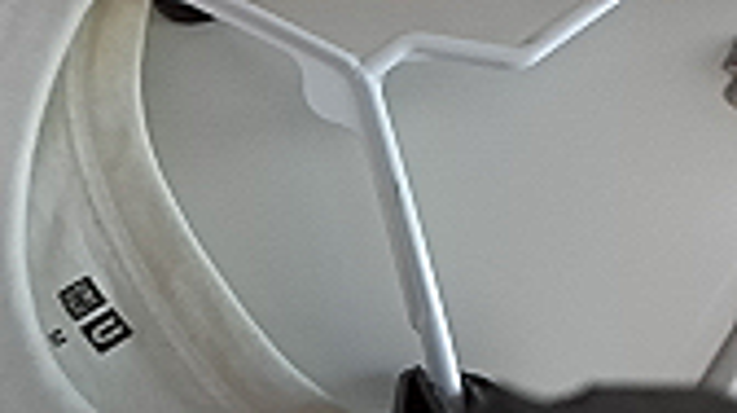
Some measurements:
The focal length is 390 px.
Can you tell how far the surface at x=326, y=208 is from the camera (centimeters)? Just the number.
16.7
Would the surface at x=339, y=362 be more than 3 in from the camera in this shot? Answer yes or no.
Yes
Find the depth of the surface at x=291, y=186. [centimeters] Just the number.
16.9
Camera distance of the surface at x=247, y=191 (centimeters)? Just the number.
16.6
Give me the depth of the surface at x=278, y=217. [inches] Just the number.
6.6
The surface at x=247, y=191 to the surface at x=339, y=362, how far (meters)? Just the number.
0.079
